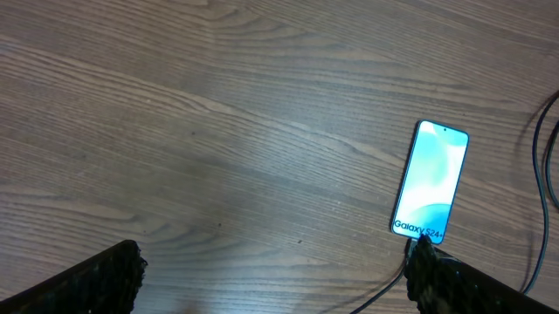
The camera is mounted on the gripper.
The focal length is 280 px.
(1) Say the depth of the surface at (421,109). (in cm)
Solution: 38.7
(2) What is the depth value of the surface at (222,124), in cm?
Solution: 35.8
(3) How far from the camera would you say the surface at (163,117) is, in cm?
Solution: 35.0
